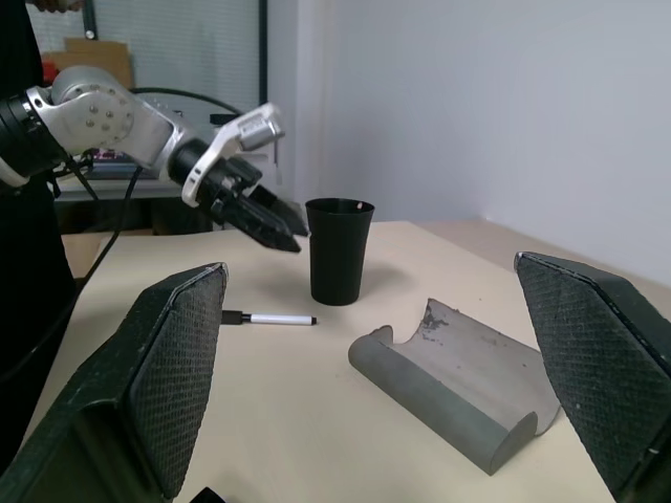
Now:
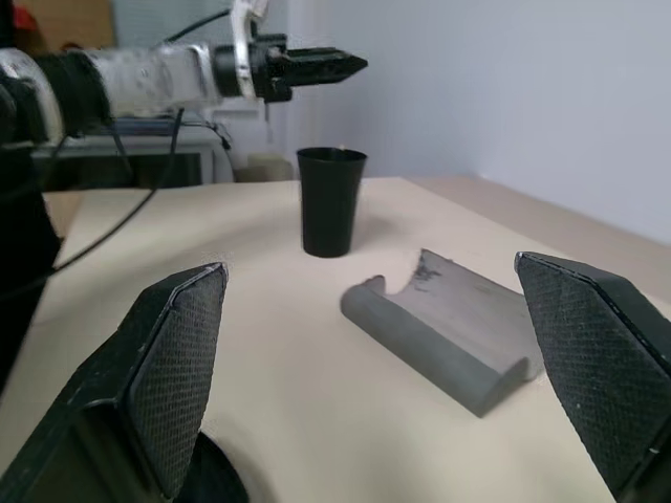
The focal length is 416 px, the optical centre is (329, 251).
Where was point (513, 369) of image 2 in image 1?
[521, 424]
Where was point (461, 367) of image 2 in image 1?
[470, 421]
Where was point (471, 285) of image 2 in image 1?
[478, 335]
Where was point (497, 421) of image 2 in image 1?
[507, 479]
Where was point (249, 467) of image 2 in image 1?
out of view
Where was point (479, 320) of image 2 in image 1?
[487, 371]
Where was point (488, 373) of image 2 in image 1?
[496, 428]
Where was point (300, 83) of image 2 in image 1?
moved
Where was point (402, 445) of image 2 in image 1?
out of view
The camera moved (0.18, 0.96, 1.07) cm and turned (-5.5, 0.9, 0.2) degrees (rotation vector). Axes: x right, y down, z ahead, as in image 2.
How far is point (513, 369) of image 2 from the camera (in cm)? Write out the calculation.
Match in image 1: (521, 424)
Lens distortion: small
Corrected for the turn = (521, 424) rotated by (5.5, -0.9, -0.2) degrees = (507, 377)
Parallax in y = 377 - 369 = 8 px, too small to triangulate
Depth ≈ 27.8 cm
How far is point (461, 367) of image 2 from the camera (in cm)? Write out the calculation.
Match in image 1: (470, 421)
Lens distortion: small
Corrected for the turn = (470, 421) rotated by (5.5, -0.9, -0.2) degrees = (459, 375)
Parallax in y = 375 - 367 = 8 px, too small to triangulate
Depth ≈ 27.9 cm
